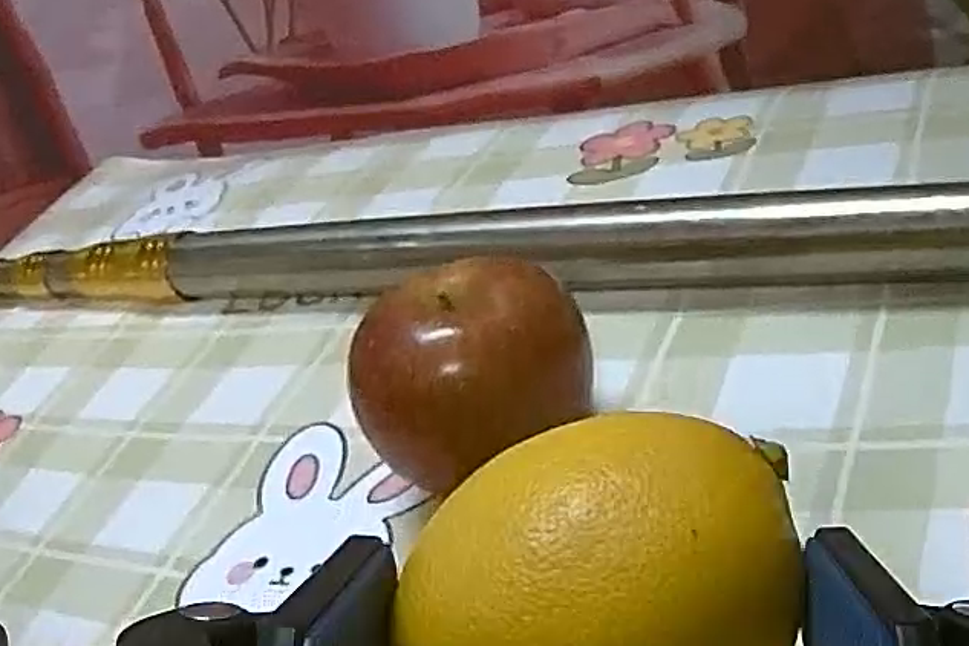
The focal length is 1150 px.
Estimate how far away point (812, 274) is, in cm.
34.4
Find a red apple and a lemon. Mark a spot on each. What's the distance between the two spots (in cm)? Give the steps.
Red apple: at (476, 355), depth ≈ 29.3 cm
Lemon: at (603, 597), depth ≈ 11.8 cm
Offset across the image ≈ 3.5 cm
Depth offset = 29.3 - 11.8 = 17.5 cm
Distance = sqrt(offset across the image^2 + depth offset^2) = sqrt(3.5^2 + 17.5^2) = 17.8 cm
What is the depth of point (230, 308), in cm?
46.4
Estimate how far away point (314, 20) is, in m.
0.76
